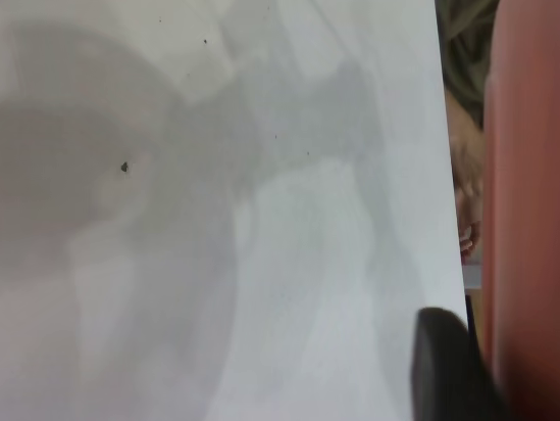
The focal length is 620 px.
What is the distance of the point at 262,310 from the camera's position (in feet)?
1.210

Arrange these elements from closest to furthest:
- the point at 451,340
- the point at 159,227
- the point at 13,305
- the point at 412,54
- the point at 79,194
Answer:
1. the point at 451,340
2. the point at 13,305
3. the point at 79,194
4. the point at 159,227
5. the point at 412,54

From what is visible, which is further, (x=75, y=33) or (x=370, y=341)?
(x=370, y=341)

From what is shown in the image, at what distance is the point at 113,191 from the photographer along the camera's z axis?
0.276 metres

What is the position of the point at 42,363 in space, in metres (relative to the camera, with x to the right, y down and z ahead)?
(-0.091, 0.059, 0.242)

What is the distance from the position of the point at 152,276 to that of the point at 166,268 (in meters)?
0.011

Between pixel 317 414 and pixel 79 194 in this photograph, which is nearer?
pixel 79 194

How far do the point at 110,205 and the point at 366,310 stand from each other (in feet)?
0.881

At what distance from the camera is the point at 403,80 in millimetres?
568

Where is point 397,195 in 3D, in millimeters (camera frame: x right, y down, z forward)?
(103, -13, 547)

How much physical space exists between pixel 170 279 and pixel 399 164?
30.6 centimetres

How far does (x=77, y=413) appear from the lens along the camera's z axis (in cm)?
25.5

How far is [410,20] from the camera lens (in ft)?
1.928

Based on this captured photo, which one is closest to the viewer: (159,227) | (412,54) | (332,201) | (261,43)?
(159,227)

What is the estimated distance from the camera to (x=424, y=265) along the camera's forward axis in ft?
1.973

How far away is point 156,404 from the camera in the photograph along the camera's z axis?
0.292m

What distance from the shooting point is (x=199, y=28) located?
330 millimetres

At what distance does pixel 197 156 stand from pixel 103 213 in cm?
7.0

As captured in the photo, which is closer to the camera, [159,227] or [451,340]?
[451,340]

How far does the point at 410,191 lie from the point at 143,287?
0.345 meters

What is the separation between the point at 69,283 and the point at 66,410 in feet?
0.164

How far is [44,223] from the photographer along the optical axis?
0.805 ft

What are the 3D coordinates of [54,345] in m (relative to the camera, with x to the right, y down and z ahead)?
(-0.088, 0.053, 0.247)
